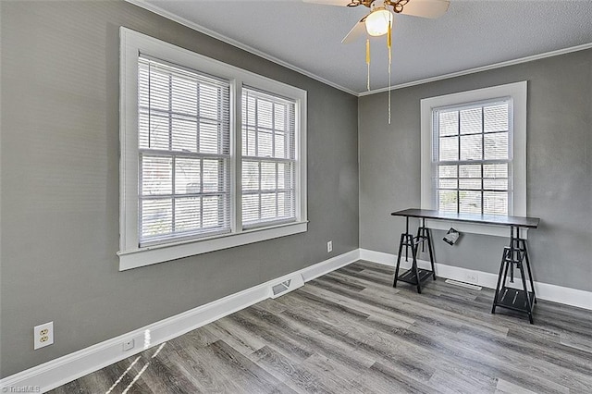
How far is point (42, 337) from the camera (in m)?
1.806
